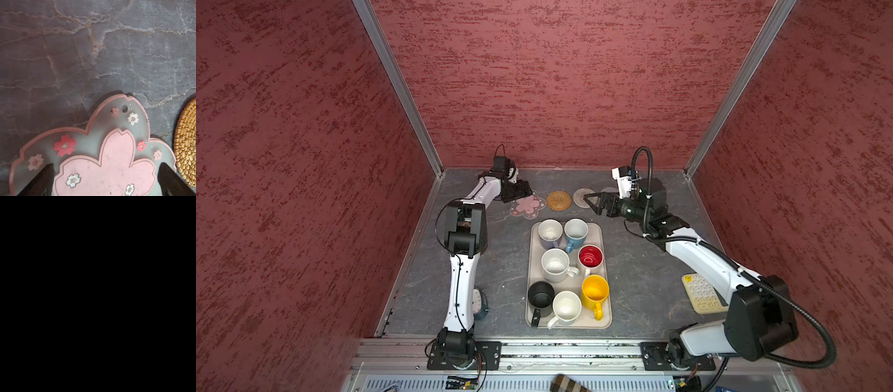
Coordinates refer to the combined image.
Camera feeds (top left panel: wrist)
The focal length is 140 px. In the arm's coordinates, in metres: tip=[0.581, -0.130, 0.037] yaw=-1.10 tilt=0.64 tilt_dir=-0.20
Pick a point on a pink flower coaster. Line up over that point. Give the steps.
Pink flower coaster: at (109, 184)
Where the gripper would land: (94, 159)
Gap right in the image ≈ 0.014 m
Gap up in the image ≈ -0.023 m
Image right, in the arm's axes = (cos(yaw), sin(yaw)) = (cos(-1.10), sin(-1.10)) = (0.454, -0.891)
Image up, in the arm's axes = (-sin(yaw), cos(yaw)) = (0.891, 0.454)
Move = gap right * image right + gap up * image up = 0.014 * (0.454, -0.891) + (-0.023) * (0.891, 0.454) = (-0.014, -0.023) m
Goal = tip + move = (0.581, -0.130) + (-0.014, -0.023) = (0.567, -0.153) m
Distance to move = sqrt((-0.014)^2 + (-0.023)^2) = 0.027 m
Already lined up (within 0.02 m)? 0.027 >= 0.02, so no
